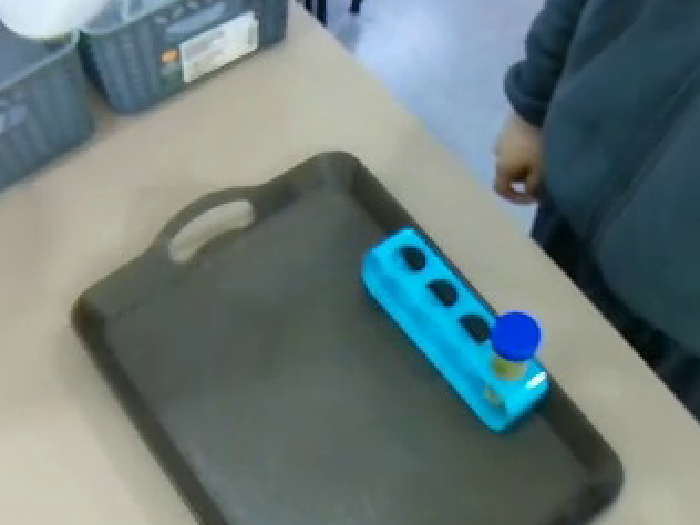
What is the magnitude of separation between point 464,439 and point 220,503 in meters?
0.195

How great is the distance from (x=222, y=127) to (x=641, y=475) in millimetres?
497

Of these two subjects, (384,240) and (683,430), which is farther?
(384,240)

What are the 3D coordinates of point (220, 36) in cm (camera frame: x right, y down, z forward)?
(-12.6, -22.2, 76.2)

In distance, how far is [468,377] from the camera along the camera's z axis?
0.603 metres

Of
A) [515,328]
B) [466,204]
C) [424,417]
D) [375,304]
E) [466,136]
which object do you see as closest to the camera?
[515,328]

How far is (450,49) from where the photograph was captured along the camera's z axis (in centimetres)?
208.5

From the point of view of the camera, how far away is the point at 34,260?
0.692m

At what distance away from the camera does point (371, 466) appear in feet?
1.965

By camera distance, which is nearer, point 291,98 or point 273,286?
point 273,286

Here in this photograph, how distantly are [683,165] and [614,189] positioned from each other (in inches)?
3.84

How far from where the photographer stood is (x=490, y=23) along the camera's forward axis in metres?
2.146

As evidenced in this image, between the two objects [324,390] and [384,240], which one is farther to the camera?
[384,240]

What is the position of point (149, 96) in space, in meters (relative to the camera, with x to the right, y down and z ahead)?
(-0.196, -0.166, 0.767)

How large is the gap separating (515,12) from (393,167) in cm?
161.3

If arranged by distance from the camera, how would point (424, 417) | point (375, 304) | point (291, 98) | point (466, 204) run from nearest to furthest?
1. point (424, 417)
2. point (375, 304)
3. point (466, 204)
4. point (291, 98)

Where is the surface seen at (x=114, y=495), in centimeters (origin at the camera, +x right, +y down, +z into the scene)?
(-18.5, 17.6, 58.7)

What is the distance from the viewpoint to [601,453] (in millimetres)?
585

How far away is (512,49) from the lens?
2094mm

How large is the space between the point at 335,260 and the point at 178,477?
231 millimetres

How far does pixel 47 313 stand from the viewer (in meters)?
0.665

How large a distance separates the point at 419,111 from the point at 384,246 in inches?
54.86

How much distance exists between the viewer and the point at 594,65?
24.29 inches
